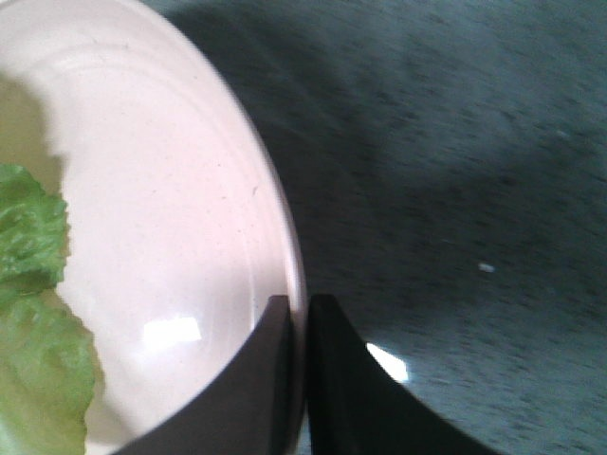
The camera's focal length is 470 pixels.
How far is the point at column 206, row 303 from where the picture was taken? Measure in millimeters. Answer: around 163 mm
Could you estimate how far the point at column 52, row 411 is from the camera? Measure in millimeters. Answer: around 172 mm
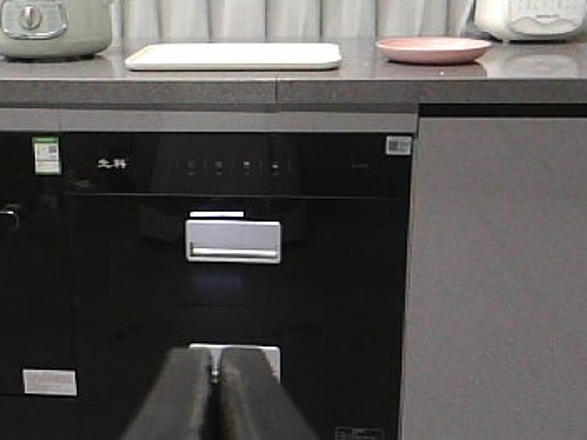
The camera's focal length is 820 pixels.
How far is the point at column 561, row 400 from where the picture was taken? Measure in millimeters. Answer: around 1480 mm
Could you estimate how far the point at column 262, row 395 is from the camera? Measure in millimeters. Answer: around 101 mm
